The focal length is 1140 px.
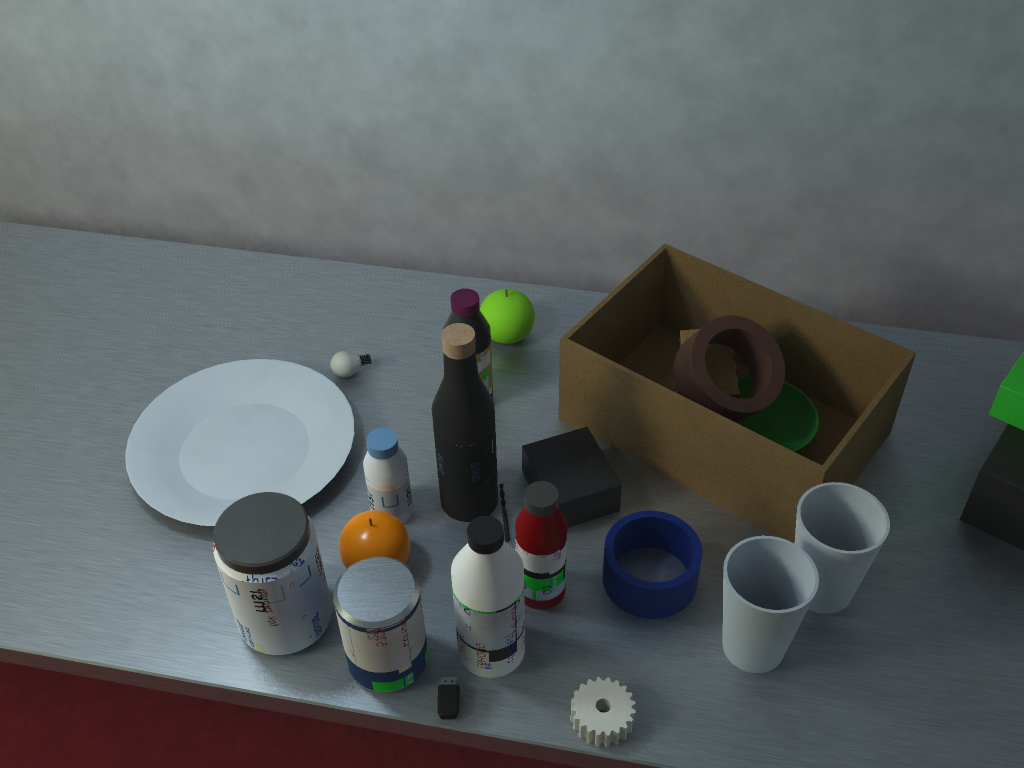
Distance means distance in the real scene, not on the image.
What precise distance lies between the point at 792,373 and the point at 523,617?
1.499 ft

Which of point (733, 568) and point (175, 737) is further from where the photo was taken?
point (175, 737)

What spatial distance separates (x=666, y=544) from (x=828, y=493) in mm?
167

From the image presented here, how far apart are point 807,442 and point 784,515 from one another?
10.6 cm

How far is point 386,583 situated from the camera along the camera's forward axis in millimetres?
975

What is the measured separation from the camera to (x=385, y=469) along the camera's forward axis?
110.1cm

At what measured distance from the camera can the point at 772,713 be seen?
1003 mm

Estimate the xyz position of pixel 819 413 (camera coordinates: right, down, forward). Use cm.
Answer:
(33.9, 3.2, 125.6)

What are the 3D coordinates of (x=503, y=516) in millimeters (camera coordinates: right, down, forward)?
(-9, 135, 1159)

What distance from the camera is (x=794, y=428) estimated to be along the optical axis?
1.23m

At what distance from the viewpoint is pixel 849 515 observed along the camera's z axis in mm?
1062

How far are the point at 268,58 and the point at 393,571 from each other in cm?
82.3

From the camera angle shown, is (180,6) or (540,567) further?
(180,6)

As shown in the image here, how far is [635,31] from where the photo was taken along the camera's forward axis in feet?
4.52

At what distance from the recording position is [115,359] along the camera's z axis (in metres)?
1.34

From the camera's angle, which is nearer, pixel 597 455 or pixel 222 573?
pixel 222 573

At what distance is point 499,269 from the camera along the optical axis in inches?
66.32
